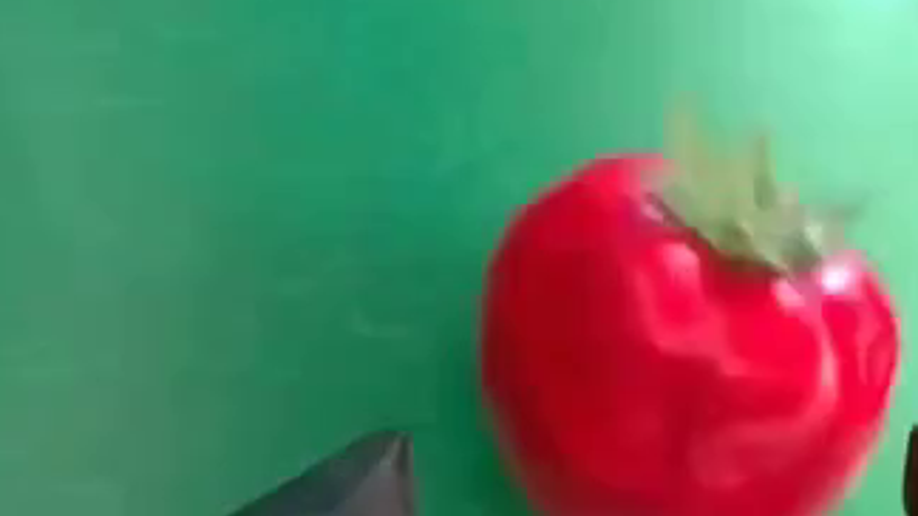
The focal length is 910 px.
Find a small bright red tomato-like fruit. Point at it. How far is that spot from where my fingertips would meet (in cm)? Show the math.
Where the fingertips would meet: at (683, 459), depth ≈ 10.9 cm
Small bright red tomato-like fruit: at (689, 350), depth ≈ 12.3 cm
Ahead = object depth - fingertip depth = 12.3 - 10.9 = 1.4 cm
Right of the fingertips ≈ 0.2 cm
Down from the fingertips ≈ -1.2 cm
Total distance = sqrt(ahead^2 + right^2 + down^2) = sqrt(1.4^2 + 0.2^2 + (-1.2)^2) = 1.9 cm
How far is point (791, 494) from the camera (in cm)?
13.0
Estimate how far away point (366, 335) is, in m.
0.173
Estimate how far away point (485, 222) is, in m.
0.192
